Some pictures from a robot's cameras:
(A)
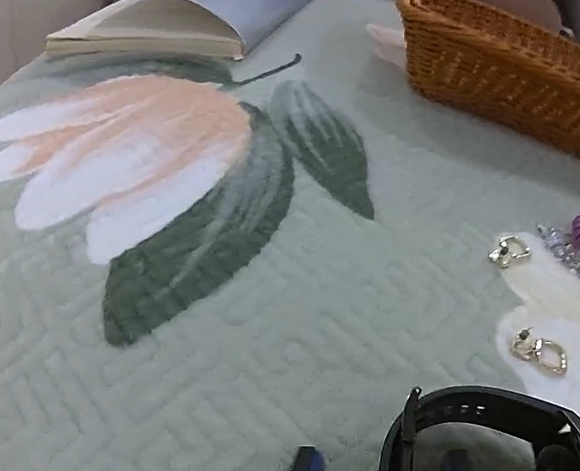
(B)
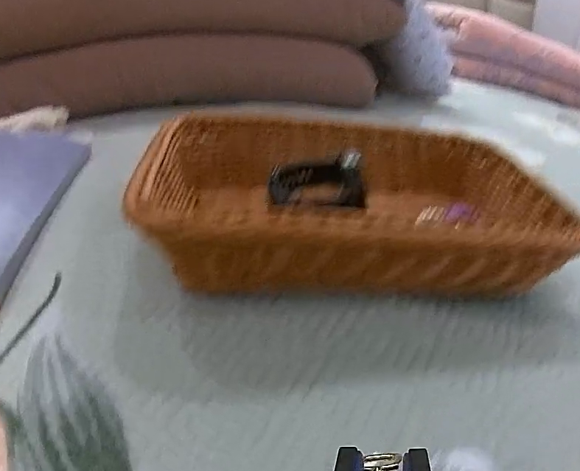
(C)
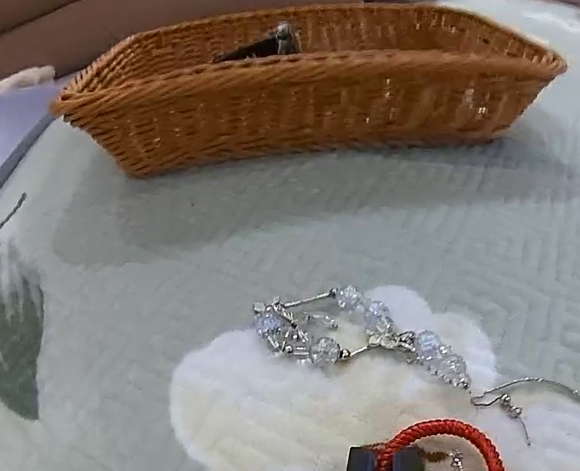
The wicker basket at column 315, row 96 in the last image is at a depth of 8.7 inches.
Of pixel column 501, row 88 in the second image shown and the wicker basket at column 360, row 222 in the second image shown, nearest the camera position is the wicker basket at column 360, row 222 in the second image shown.
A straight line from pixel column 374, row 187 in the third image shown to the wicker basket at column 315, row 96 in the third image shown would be 2.1 inches long.
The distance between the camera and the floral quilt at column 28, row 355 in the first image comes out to 5.2 inches.
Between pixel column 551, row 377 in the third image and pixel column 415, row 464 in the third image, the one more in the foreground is pixel column 415, row 464 in the third image.
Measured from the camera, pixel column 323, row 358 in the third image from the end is 5.6 inches away.
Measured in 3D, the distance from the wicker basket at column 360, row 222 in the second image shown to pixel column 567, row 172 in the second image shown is 20.7 inches.
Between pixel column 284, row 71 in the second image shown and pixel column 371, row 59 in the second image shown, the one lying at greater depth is pixel column 371, row 59 in the second image shown.
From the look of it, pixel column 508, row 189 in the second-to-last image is 13.4 inches from the camera.
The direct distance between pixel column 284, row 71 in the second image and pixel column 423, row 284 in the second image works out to 18.0 inches.
